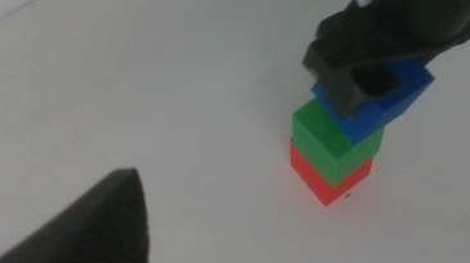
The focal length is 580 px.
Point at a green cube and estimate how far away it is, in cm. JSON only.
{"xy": [336, 157], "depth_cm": 41.2}
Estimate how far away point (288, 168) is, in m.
0.524
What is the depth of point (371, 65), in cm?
30.5
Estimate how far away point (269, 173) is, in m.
0.520
